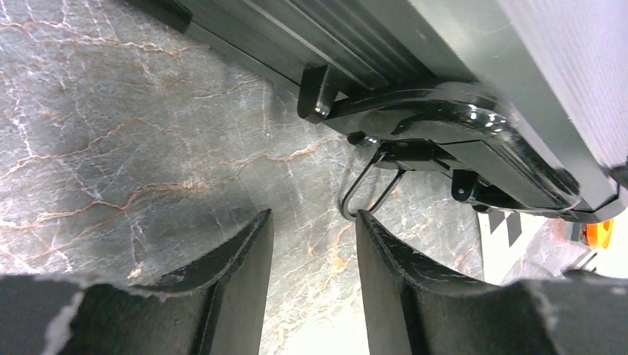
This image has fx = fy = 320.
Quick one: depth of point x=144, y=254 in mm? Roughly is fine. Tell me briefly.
Close to 124 millimetres.
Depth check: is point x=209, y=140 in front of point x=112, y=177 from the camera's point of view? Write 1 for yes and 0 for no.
0
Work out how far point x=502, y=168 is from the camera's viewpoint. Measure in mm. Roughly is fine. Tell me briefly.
Point x=502, y=168 sits about 117 millimetres away.
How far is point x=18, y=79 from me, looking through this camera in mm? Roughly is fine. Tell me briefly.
The camera is 99 millimetres from point x=18, y=79.
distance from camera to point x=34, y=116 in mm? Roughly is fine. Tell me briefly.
The depth is 102 millimetres.
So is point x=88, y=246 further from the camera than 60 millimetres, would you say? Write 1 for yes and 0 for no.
1
